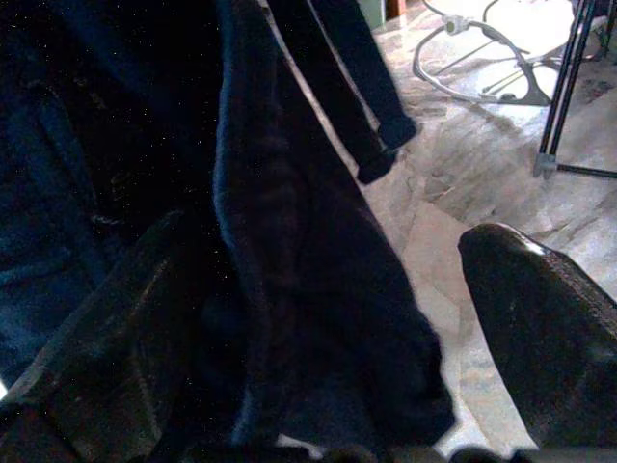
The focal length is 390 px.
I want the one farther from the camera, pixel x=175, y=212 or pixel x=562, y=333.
pixel x=175, y=212

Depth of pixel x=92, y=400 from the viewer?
5.6 centimeters

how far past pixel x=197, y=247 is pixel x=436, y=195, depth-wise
102.0 centimeters

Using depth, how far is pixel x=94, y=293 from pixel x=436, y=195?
111.4 centimeters

